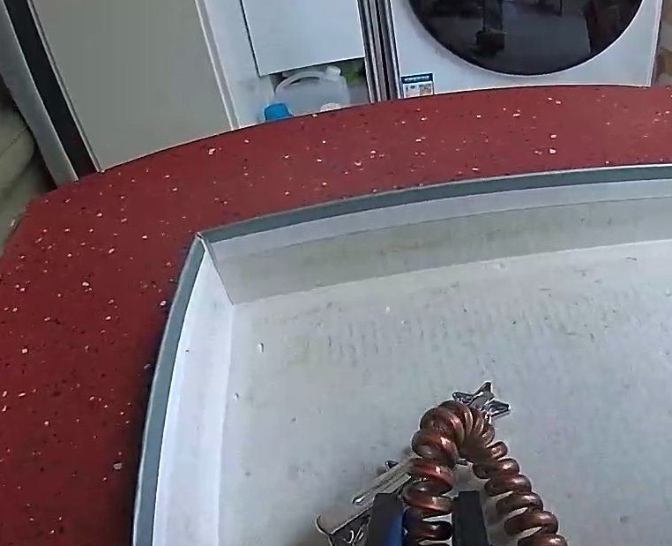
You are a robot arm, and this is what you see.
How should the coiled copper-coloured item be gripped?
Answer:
Grip it gently but firmly around its coils so it doesn't bend, stretch or slip.
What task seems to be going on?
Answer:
Handling a coiled item in a shallow box
Which of the spot at (406,262) and the spot at (397,377) is the camera farther from?
Answer:
the spot at (406,262)
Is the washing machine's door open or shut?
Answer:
The round door appears to be shut.
Of the spot at (542,524) and the tray at (513,190), which has the smaller depth?
Answer:
the spot at (542,524)
